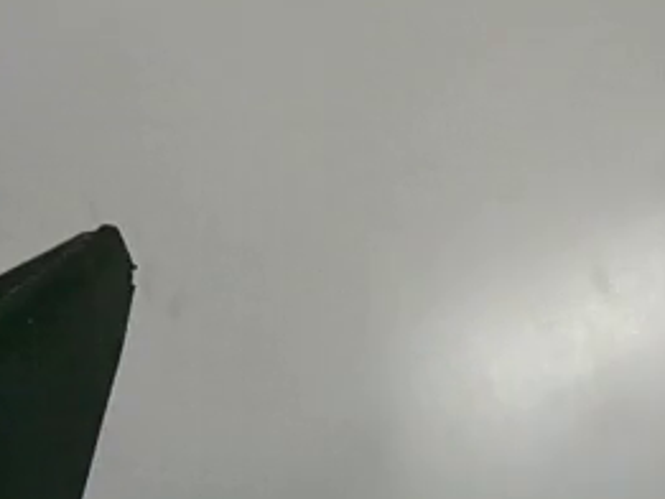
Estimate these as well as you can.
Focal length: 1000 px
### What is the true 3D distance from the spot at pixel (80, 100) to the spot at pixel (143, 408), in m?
The Euclidean distance from the spot at pixel (80, 100) to the spot at pixel (143, 408) measures 0.142 m.

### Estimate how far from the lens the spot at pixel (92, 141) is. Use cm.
The range from the camera to the spot at pixel (92, 141) is 46.6 cm.

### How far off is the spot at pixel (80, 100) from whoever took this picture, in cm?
The estimated depth of the spot at pixel (80, 100) from the camera is 46.9 cm.

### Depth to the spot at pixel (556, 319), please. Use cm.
The spot at pixel (556, 319) is at a depth of 45.0 cm.

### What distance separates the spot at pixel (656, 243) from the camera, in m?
Looking through the camera, the spot at pixel (656, 243) is about 0.456 m away.

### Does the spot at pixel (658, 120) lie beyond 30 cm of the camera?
Yes

